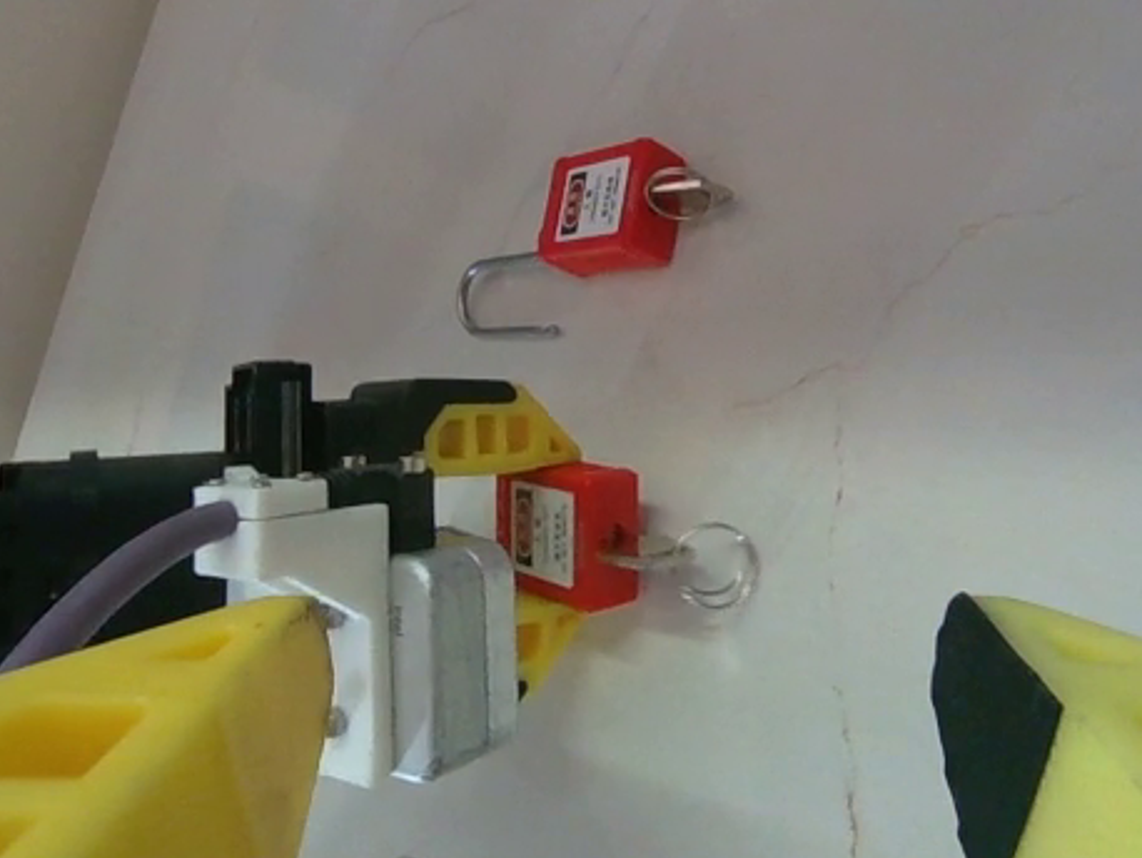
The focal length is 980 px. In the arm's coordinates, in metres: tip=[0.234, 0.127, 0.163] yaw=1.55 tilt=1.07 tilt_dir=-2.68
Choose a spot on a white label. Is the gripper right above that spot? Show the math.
White label: pixel (597, 185)
Where the gripper would land: (1119, 698)
Gap right in the picture ≈ -0.128 m
Gap up in the picture ≈ 0.159 m
Picture right, in the arm's axes = (cos(yaw), sin(yaw)) = (cos(1.55), sin(1.55)) = (0.021, 1.000)
Picture up, in the arm's axes = (-sin(yaw), cos(yaw)) = (-1.000, 0.021)
Move = gap right × picture right + gap up × picture up = -0.128 × (0.021, 1.000) + 0.159 × (-1.000, 0.021) = (-0.162, -0.125) m
Goal = tip + move = (0.234, 0.127) + (-0.162, -0.125) = (0.072, 0.002) m
Length of the move = √((-0.162)² + (-0.125)²) = 0.205 m
Lined up (within 0.02 m)? 0.205 ≥ 0.02, so no
